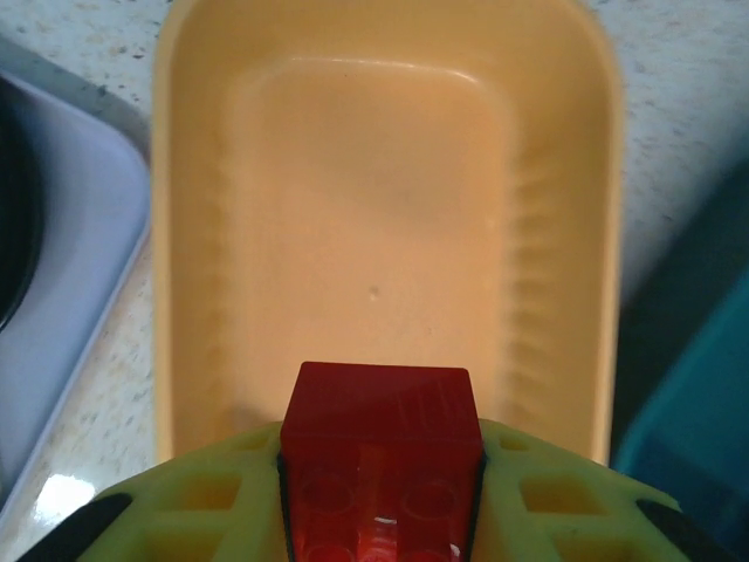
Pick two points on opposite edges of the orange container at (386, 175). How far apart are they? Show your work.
Real span ~ 16.4 cm
Edge pixels: (155, 230), (618, 230)
Apparent span = 618 - 155 = 463 px
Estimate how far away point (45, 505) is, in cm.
20.4
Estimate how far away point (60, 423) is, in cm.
20.3
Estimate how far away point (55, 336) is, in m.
0.20
